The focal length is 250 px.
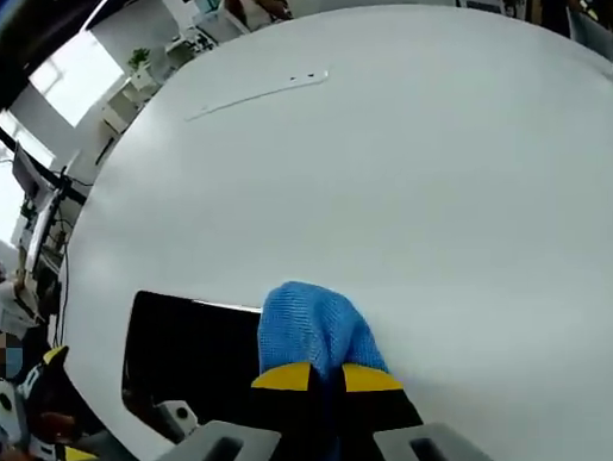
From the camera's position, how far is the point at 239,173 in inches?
10.82

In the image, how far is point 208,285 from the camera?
217 millimetres

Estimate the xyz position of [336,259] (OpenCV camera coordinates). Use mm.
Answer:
(23, 22, 192)

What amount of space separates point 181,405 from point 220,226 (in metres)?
0.18

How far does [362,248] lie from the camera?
0.19 meters

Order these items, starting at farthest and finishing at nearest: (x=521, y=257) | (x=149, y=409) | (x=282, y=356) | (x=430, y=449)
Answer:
(x=149, y=409)
(x=521, y=257)
(x=282, y=356)
(x=430, y=449)

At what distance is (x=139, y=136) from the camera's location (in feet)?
1.59

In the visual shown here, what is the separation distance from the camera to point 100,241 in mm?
335

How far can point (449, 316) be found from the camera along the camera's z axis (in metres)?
0.15

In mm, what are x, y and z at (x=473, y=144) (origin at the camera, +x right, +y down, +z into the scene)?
(169, -92, 205)

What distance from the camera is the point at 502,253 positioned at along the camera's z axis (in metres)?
0.15

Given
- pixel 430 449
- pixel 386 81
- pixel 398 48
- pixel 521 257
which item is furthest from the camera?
pixel 398 48

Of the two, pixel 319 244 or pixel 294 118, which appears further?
pixel 294 118

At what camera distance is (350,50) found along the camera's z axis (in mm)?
368

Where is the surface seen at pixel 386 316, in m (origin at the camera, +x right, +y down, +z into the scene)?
(0.056, 0.059, 0.160)

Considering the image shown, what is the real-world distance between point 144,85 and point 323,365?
3.87 m

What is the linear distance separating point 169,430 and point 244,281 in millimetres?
171

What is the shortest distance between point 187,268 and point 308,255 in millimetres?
130

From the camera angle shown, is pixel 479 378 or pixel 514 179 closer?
pixel 479 378

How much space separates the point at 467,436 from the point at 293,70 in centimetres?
51.8

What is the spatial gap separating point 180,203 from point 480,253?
0.32 metres

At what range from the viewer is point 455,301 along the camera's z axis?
0.15 meters

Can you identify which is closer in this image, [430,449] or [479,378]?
[430,449]
